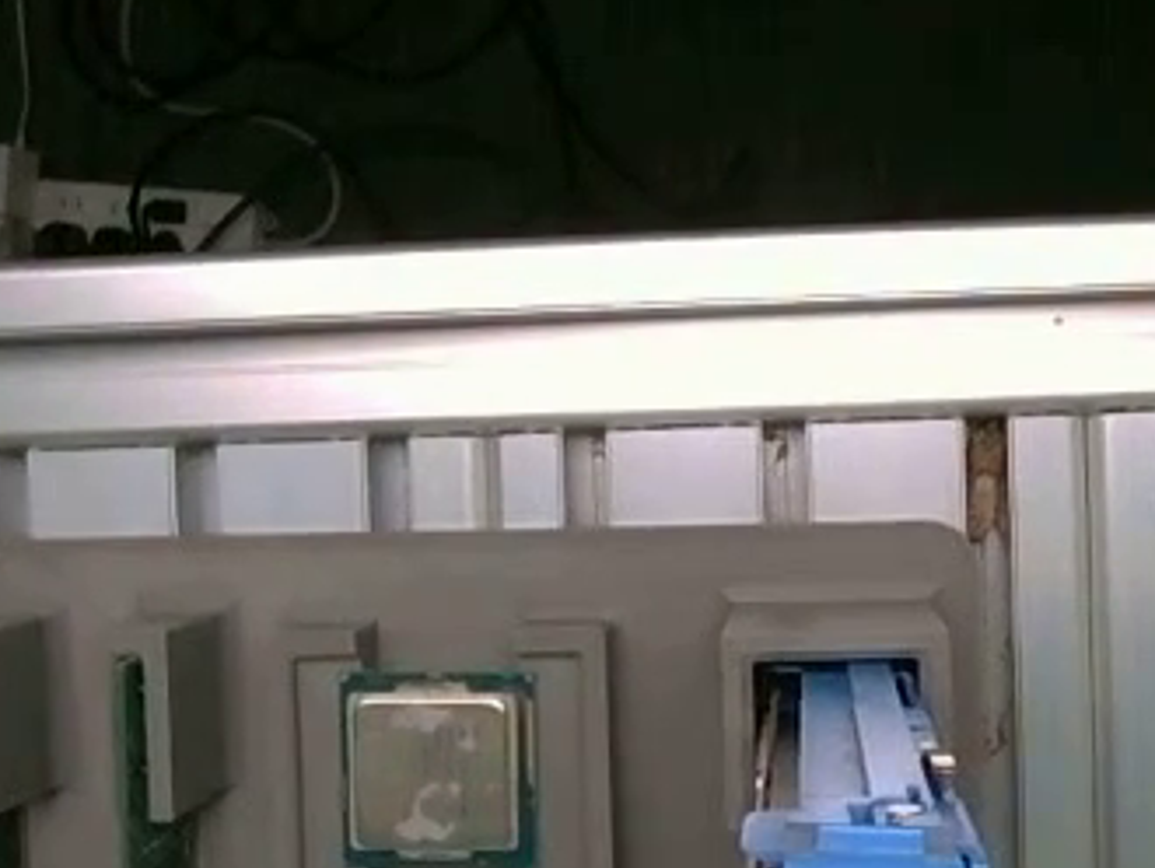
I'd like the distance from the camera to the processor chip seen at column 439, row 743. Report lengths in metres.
Depth: 0.26 m.
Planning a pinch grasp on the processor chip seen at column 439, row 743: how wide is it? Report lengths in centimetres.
3 cm wide.
